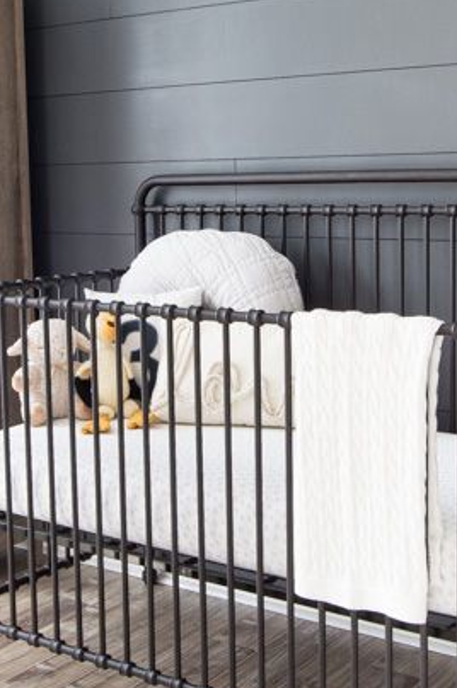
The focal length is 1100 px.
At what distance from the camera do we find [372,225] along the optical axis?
2.62m

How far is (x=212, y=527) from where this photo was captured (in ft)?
6.91

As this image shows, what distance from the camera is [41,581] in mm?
3131

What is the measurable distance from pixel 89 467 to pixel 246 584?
412 mm

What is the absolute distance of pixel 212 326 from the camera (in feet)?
8.21

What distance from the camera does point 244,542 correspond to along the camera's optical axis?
6.75ft

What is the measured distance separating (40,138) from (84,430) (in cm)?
119

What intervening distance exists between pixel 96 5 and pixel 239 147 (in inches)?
25.1

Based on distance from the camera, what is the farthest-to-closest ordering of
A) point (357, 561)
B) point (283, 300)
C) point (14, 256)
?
1. point (14, 256)
2. point (283, 300)
3. point (357, 561)

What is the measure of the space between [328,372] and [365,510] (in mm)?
229

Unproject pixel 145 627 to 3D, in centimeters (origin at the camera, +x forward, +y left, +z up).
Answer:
(273, 20, -69)

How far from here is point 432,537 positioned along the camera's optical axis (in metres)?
1.74

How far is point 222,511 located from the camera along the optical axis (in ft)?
6.86

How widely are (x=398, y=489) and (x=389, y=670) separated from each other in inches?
11.6

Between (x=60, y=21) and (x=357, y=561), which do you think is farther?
(x=60, y=21)

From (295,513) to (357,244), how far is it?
0.97 meters

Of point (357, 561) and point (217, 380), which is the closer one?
point (357, 561)

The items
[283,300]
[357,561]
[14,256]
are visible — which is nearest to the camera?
[357,561]

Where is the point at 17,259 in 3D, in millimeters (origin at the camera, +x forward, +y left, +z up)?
(3138, 602, 242)

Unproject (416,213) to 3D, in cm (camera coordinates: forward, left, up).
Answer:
(251, -43, 30)

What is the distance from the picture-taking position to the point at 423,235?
2.54 m

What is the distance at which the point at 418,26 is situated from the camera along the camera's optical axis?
2485mm

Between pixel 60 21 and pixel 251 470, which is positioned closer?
pixel 251 470
